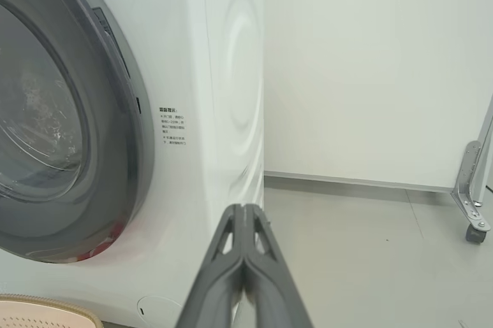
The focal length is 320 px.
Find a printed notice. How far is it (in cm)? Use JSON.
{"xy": [173, 125], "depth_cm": 36.4}
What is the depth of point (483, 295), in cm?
66.5
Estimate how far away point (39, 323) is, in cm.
54.8
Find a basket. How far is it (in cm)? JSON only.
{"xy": [6, 324], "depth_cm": 55.4}
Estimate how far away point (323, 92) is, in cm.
85.5
